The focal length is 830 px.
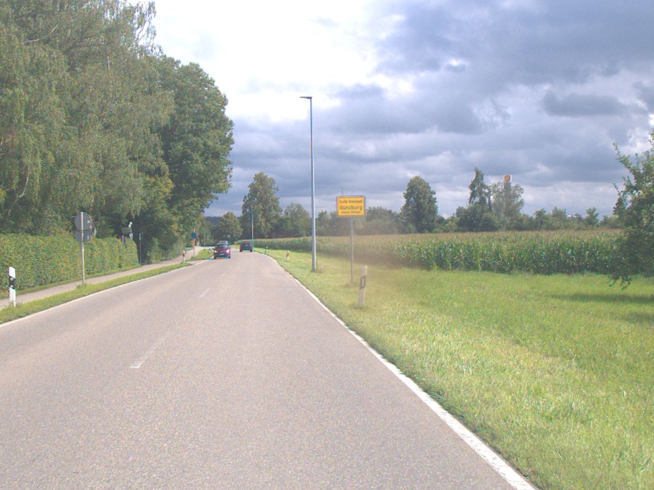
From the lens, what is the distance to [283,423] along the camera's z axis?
276 inches

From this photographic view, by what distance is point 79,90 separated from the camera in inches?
1743

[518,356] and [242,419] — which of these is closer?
[242,419]

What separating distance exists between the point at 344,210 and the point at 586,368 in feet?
55.4

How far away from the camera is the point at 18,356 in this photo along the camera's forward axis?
1077 cm

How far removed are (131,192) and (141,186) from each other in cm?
87

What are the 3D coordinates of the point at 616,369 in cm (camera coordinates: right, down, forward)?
(367, 151, 1091)

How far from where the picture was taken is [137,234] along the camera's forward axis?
78.4 m

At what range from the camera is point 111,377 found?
888cm

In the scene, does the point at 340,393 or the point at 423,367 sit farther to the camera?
the point at 423,367

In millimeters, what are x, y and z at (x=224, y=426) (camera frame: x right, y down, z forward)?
(-828, 1402, 6721)

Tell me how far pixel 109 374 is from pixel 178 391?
4.48 ft

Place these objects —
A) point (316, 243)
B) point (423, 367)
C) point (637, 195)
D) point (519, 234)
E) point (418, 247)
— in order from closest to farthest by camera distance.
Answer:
1. point (423, 367)
2. point (637, 195)
3. point (316, 243)
4. point (418, 247)
5. point (519, 234)

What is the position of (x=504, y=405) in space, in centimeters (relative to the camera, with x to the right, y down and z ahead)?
(161, 138, 771)

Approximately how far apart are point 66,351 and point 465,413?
5.94 meters

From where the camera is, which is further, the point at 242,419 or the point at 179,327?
the point at 179,327

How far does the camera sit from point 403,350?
11083mm

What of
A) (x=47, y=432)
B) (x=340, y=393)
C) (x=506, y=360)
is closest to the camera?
(x=47, y=432)

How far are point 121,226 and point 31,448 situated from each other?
244 ft

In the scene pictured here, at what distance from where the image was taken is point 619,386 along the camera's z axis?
9870 millimetres

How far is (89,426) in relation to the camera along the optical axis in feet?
21.9

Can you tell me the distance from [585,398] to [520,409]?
1647mm

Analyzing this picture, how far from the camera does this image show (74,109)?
42.6 m
